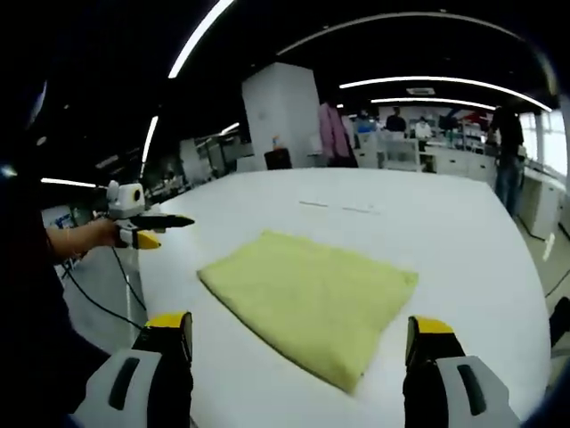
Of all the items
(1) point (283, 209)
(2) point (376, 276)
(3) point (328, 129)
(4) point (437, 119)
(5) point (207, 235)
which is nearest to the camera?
(2) point (376, 276)

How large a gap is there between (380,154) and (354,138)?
0.451 metres

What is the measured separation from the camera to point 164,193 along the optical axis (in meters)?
4.054

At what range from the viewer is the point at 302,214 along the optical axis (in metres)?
0.571

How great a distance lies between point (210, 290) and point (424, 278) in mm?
381

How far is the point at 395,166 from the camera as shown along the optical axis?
78.02 inches

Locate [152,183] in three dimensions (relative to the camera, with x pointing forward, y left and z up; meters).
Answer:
(3.779, 3.728, 1.210)

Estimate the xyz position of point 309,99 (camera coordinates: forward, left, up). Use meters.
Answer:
(2.933, -0.257, 2.445)

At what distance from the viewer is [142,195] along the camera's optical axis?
283 millimetres

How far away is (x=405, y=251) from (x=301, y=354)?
26.5 cm

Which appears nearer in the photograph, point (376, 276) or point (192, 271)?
point (376, 276)

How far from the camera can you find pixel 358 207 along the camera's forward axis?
1.782 ft

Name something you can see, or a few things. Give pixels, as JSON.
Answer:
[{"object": "cable", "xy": [90, 298]}]

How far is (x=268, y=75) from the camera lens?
242.3 centimetres

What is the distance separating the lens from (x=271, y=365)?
0.590 ft

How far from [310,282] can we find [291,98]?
330.8cm

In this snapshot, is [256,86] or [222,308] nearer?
[222,308]

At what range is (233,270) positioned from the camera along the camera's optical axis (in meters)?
0.362
